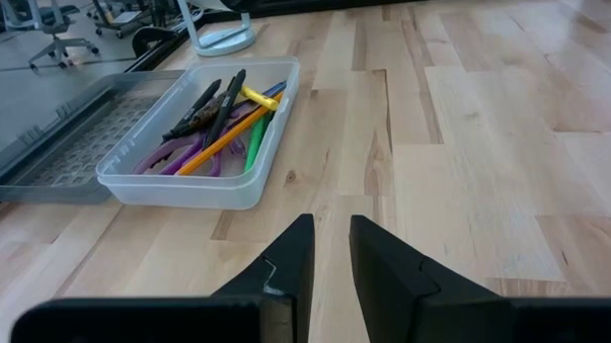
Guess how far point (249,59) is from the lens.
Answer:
Its depth is about 40.0 cm.
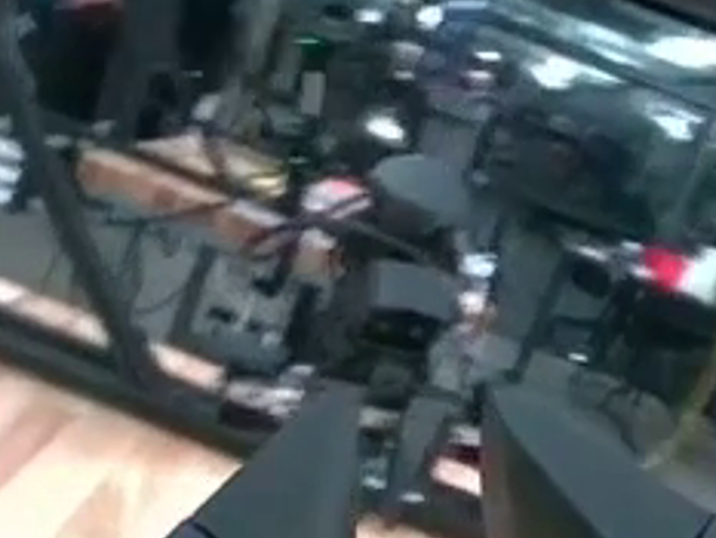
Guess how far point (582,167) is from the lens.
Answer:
Its depth is about 435.2 cm.
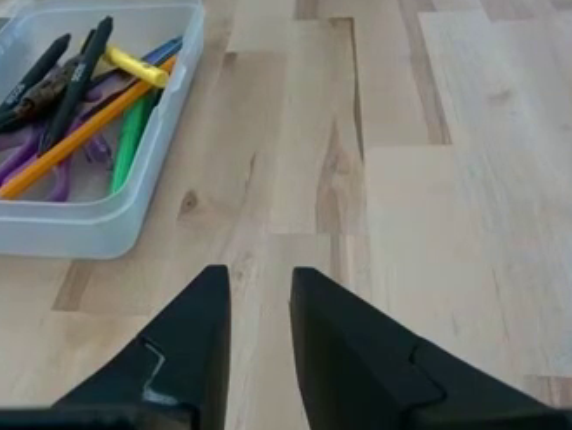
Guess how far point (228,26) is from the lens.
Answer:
Its depth is about 41.2 cm.
